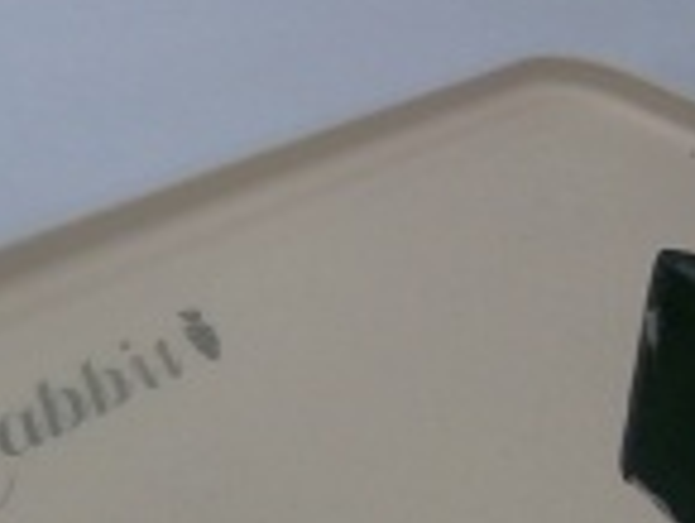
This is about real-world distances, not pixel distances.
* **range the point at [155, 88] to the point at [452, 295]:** 141 millimeters.
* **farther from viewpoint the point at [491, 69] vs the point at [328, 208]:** The point at [491, 69].
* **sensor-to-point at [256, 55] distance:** 424 millimeters.
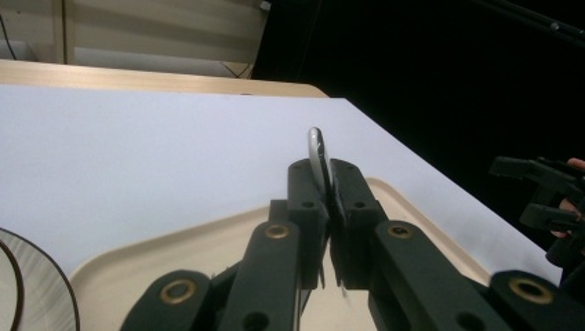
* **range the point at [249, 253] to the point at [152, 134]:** 302 millimeters.
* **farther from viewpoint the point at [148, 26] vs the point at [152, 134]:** The point at [148, 26].
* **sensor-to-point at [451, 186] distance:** 534 millimeters.
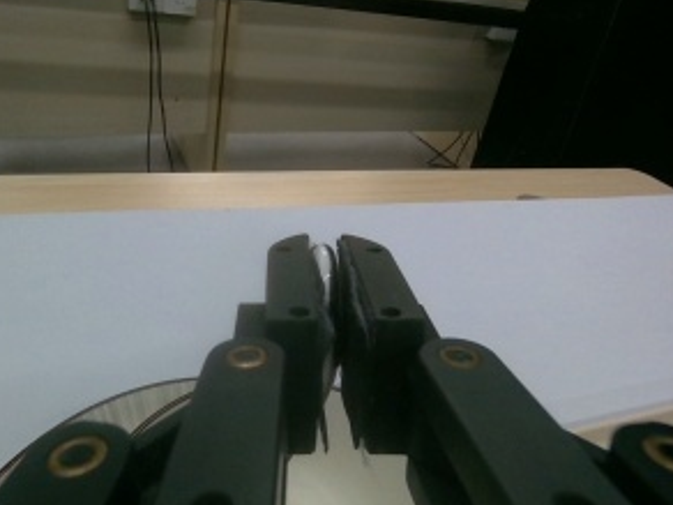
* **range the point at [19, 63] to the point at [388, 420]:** 1345 millimeters.
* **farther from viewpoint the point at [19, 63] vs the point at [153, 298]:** The point at [19, 63].
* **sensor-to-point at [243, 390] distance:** 64 millimeters.
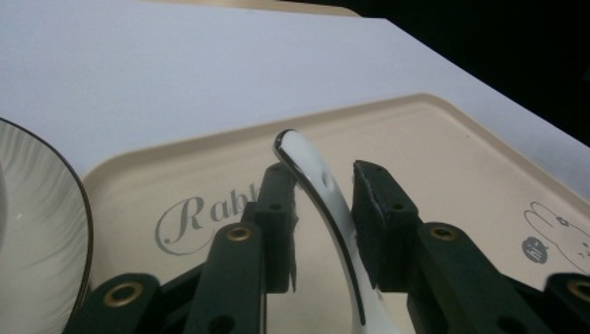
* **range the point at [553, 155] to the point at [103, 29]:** 519 millimeters.
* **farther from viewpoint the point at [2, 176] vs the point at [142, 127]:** The point at [142, 127].
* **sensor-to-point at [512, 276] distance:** 206 millimeters.
